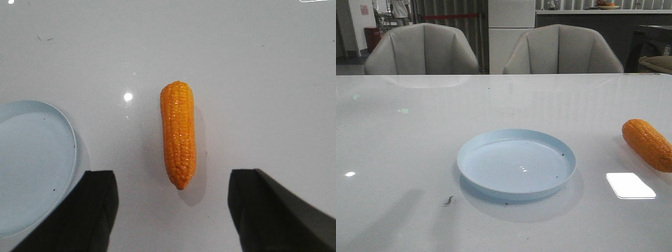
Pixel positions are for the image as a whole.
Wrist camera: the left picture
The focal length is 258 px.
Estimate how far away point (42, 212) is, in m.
0.33
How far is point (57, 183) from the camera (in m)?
0.34
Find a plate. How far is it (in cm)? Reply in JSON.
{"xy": [32, 157], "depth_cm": 36.0}
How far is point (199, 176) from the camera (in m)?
0.32
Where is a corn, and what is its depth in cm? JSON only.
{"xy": [178, 134], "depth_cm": 30.5}
